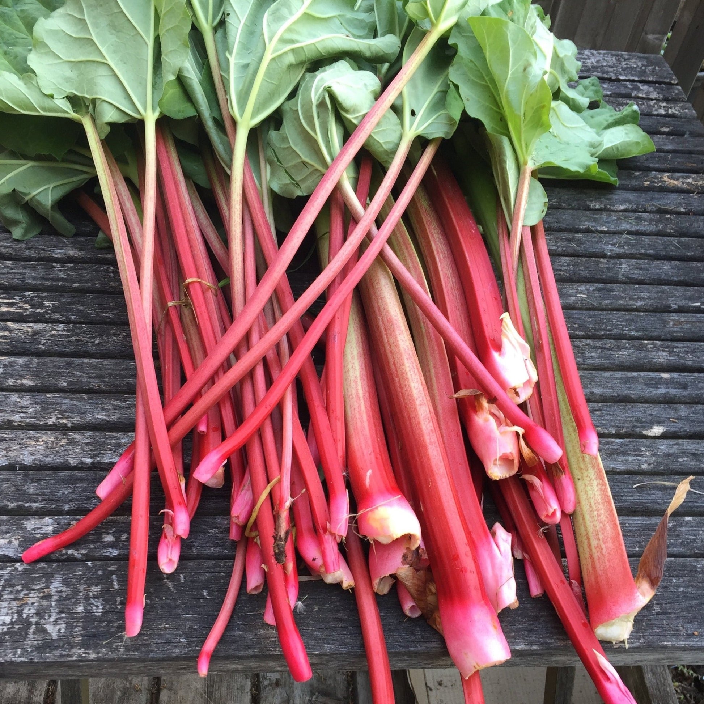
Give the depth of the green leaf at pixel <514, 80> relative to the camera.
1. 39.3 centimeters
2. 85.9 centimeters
2.
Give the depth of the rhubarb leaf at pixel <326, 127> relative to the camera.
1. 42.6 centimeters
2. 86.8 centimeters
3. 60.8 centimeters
2.
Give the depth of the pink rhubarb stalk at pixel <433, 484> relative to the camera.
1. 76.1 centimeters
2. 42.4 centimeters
1.
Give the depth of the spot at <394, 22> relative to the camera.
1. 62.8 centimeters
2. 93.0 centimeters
2.
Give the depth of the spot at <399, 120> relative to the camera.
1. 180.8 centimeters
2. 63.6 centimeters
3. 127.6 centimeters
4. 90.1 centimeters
4.
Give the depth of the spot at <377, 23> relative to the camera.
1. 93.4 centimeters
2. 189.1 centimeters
1.
